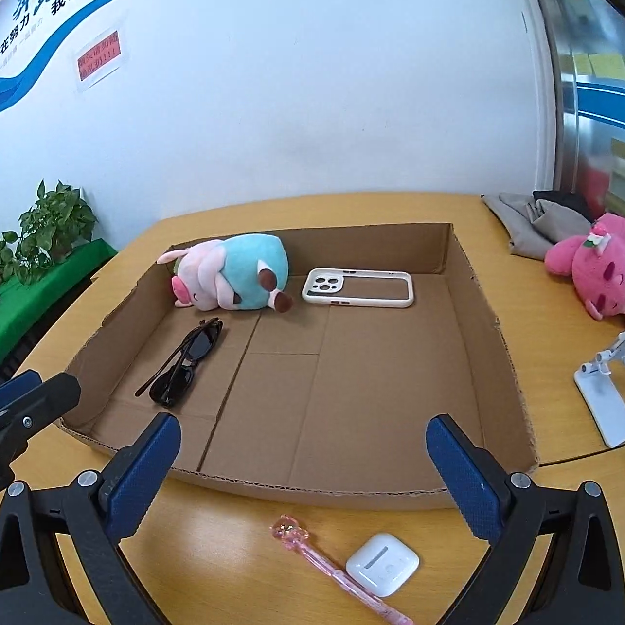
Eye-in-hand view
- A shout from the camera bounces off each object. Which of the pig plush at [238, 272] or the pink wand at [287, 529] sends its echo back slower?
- The pig plush.
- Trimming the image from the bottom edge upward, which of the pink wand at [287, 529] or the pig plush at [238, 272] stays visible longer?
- The pig plush.
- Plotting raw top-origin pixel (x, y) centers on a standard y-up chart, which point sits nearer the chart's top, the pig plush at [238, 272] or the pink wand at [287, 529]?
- The pink wand.
